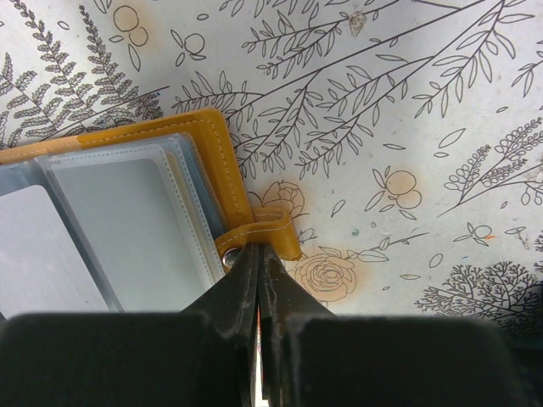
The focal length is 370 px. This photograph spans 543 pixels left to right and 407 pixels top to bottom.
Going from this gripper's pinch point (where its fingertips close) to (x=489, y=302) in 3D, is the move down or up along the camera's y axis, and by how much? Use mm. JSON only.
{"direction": "down", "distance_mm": 21}

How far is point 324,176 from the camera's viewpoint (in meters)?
0.136

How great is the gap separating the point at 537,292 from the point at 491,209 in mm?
44

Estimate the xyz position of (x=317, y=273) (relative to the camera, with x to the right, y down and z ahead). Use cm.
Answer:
(2.0, 3.0, 15.8)

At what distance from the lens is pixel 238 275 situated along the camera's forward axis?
10.6 centimetres

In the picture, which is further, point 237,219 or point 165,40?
point 237,219

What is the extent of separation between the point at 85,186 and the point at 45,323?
11.9 centimetres

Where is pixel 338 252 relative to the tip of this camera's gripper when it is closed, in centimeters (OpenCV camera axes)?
(3.2, 0.0, 0.2)

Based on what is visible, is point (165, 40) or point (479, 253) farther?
point (479, 253)

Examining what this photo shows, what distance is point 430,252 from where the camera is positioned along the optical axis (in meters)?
0.145

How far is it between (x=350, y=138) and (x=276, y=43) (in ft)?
0.131

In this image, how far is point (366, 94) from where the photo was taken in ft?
0.395

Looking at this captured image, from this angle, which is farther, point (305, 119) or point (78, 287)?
point (78, 287)

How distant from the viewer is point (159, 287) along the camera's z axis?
0.155 metres

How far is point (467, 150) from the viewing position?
12.4cm

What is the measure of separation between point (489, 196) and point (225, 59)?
0.103 metres

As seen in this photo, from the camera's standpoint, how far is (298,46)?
0.116 m

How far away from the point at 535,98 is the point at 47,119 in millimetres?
171

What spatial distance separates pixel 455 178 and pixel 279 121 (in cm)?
6.4

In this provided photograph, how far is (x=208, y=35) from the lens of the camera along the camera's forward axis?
0.389 feet

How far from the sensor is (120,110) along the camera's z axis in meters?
0.135

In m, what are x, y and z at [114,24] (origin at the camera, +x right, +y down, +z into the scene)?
(-0.052, -0.060, 0.121)

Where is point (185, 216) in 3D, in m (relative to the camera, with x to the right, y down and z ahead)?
(-0.032, 0.005, 0.133)

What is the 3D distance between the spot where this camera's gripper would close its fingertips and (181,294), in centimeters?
3.9

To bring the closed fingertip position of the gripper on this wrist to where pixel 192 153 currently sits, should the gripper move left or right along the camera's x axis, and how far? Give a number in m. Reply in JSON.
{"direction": "left", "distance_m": 0.023}
